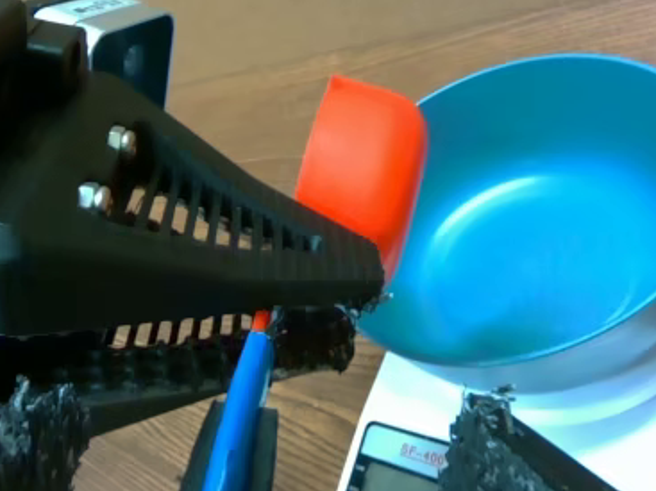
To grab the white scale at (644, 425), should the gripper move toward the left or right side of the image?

right

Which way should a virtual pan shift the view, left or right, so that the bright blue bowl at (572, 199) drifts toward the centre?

right

